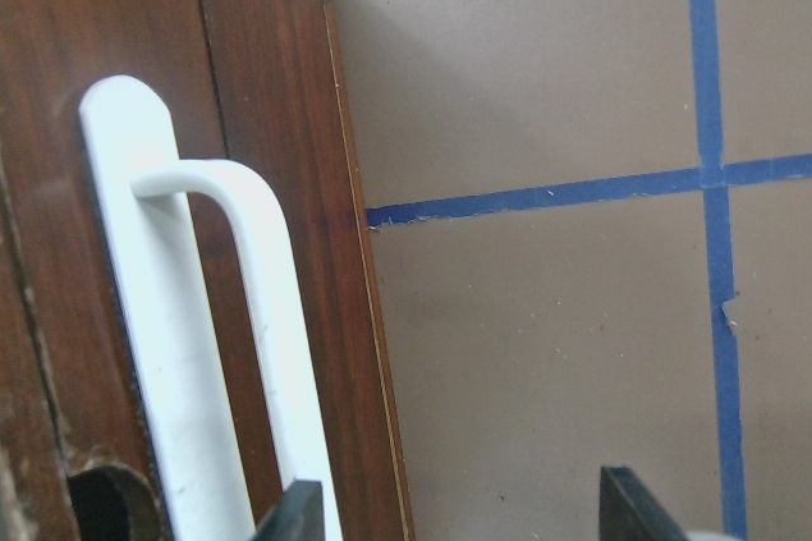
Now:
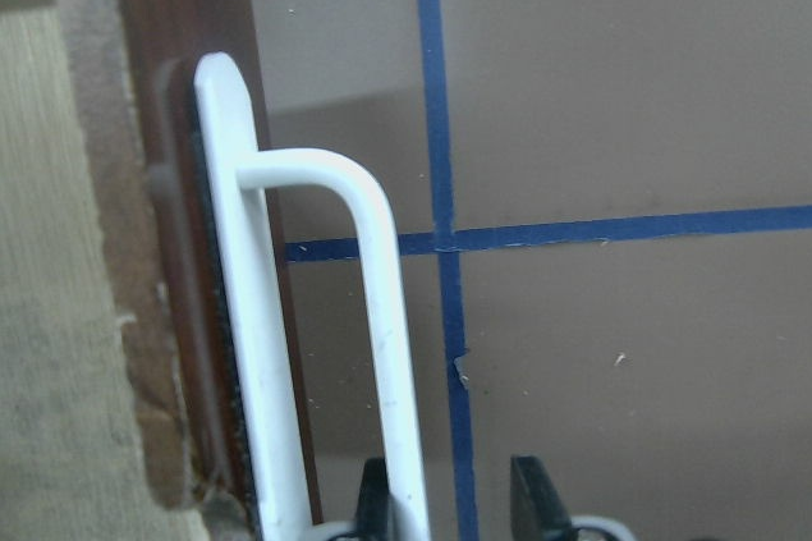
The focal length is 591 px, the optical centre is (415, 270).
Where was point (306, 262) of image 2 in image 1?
[549, 208]
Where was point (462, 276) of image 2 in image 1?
[731, 214]
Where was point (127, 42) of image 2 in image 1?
moved
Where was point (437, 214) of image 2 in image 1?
[704, 147]
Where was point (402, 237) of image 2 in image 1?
[659, 174]
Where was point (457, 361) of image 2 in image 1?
[724, 305]
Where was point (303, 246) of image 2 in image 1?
[551, 190]
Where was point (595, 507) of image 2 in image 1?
out of view
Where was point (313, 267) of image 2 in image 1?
[562, 212]
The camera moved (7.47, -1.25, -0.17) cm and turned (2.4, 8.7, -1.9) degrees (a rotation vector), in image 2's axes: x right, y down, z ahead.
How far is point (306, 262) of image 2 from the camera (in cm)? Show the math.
Match in image 1: (549, 208)
Lens distortion: small
With the camera's turn undone = (549, 208) rotated by (-2.4, -8.7, 1.9) degrees = (458, 237)
Parallax in x = 458 − 306 = 152 px
Pixels from centre = 458 − 415 = 43 px
Depth = (focal length × move right − pixels from centre × move ahead) ÷ parallax = (591 × 7.47 − 43 × (-0.17)) ÷ 152 = (4414.77 − (-7.31)) ÷ 152 = 4422.08 ÷ 152 = 29.1 cm
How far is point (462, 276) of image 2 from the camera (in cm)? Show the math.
Match in image 1: (731, 214)
Lens distortion: small
With the camera's turn undone = (731, 214) rotated by (-2.4, -8.7, 1.9) degrees = (624, 250)
Parallax in x = 624 − 462 = 162 px
Pixels from centre = 624 − 415 = 209 px
Depth = (focal length × move right − pixels from centre × move ahead) ÷ parallax = (591 × 7.47 − 209 × (-0.17)) ÷ 162 = (4414.77 − (-35.53)) ÷ 162 = 4450.3 ÷ 162 = 27.5 cm
